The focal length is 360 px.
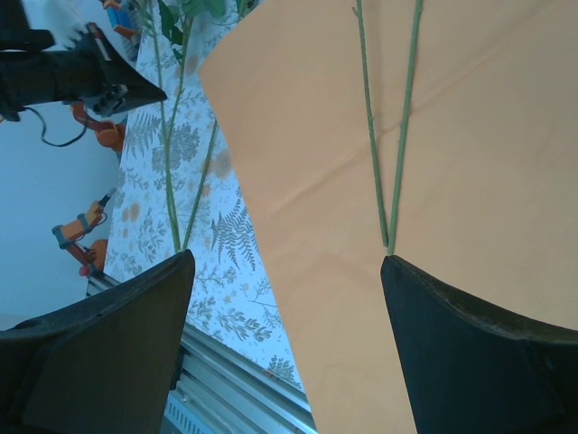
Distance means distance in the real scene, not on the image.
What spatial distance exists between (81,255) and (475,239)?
0.82 metres

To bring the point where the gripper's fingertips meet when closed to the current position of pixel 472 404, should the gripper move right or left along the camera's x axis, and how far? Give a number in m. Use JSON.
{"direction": "right", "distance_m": 0.041}

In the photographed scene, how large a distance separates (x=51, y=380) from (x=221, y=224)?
467 millimetres

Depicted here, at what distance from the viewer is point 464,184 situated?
31.1cm

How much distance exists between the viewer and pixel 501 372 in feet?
0.21

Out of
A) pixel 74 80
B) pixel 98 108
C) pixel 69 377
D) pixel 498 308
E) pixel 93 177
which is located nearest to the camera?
pixel 69 377

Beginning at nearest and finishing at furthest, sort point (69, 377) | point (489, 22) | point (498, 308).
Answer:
point (69, 377) → point (498, 308) → point (489, 22)

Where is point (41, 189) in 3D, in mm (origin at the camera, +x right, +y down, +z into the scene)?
(-521, -54, 734)

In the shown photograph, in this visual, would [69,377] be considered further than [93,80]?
No

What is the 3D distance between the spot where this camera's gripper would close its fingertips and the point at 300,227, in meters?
0.28

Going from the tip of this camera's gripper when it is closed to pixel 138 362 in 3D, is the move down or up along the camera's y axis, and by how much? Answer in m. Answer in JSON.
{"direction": "down", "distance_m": 0.021}

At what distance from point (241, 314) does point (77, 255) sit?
534mm

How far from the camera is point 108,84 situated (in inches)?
17.44

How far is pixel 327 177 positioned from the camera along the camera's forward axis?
408mm

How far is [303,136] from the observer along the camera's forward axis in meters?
0.44

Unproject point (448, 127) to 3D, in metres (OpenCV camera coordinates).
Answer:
(0.145, -0.080, 0.325)

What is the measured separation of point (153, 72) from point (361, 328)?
25.53 inches

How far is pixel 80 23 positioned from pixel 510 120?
497mm

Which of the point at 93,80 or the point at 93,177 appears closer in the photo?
the point at 93,80

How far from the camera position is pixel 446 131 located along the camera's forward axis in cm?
32.6

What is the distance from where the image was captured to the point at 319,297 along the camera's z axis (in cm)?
39.8

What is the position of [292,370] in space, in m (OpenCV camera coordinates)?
(0.002, 0.181, 0.414)

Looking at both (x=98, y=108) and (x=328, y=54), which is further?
(x=98, y=108)

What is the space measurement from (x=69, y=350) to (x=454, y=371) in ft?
0.27

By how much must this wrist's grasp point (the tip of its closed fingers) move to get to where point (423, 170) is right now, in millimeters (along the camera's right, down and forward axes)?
(127, -62, 187)

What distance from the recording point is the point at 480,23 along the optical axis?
12.40 inches

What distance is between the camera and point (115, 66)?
0.45 metres
